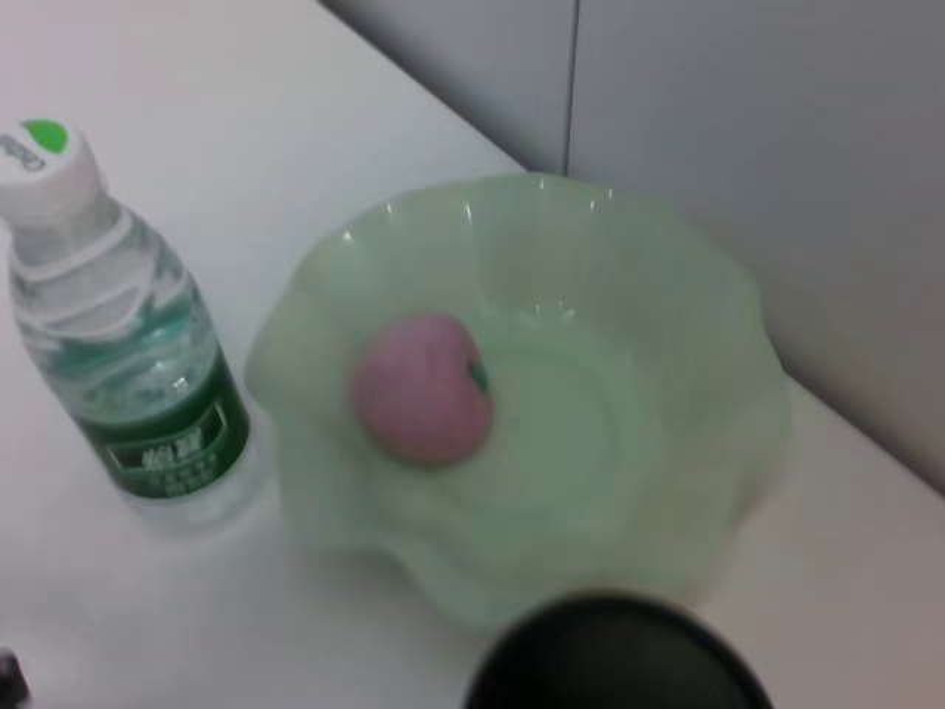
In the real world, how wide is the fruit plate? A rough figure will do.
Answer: 22 cm
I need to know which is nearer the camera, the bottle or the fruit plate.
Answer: The bottle
